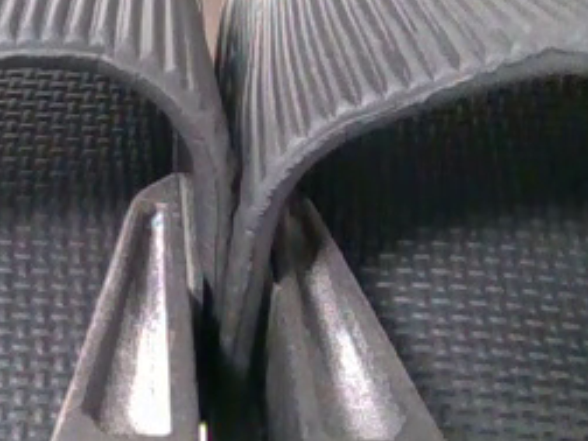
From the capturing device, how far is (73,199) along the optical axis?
14.0cm

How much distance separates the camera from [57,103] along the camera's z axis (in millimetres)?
151

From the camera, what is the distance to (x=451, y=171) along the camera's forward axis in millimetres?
151

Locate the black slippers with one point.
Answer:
(194, 176)

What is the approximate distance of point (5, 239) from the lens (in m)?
0.131

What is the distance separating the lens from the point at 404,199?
0.147 m

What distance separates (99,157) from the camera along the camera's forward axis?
14.6cm

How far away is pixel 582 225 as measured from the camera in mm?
153

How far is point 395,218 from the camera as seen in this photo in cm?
14.5
